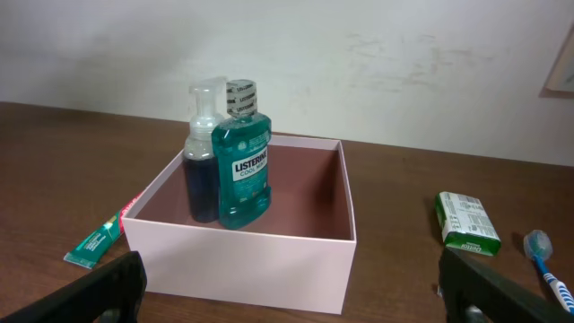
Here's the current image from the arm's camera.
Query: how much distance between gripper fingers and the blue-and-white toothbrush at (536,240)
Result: The blue-and-white toothbrush at (536,240) sits 15.2 in from the gripper's fingertips.
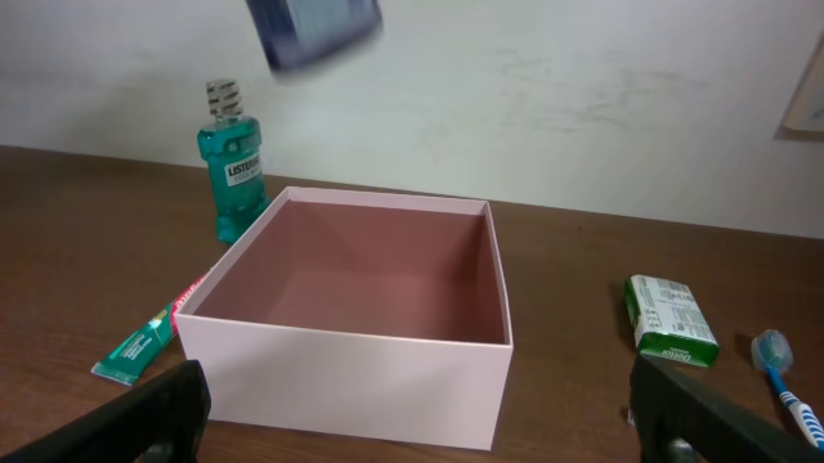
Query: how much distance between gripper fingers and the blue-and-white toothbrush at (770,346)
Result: The blue-and-white toothbrush at (770,346) sits 15.2 in from the gripper's fingertips.
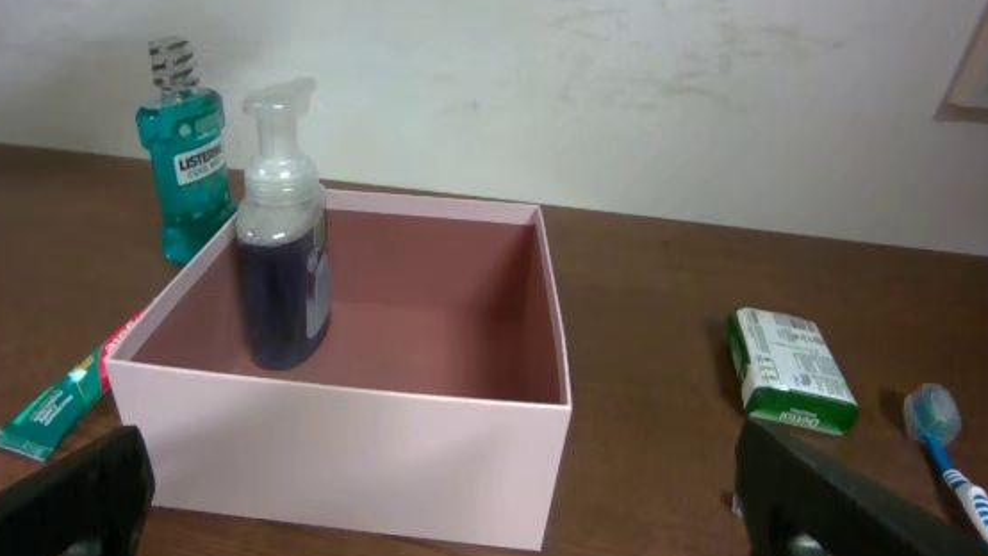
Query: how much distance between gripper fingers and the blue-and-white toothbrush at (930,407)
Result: The blue-and-white toothbrush at (930,407) sits 15.2 in from the gripper's fingertips.
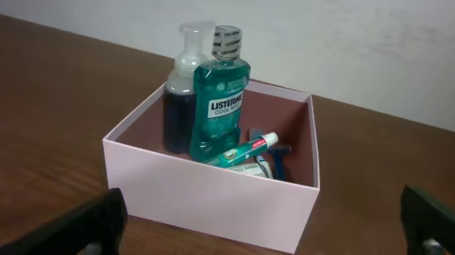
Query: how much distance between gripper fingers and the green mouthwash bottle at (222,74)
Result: The green mouthwash bottle at (222,74) sits 8.9 in from the gripper's fingertips.
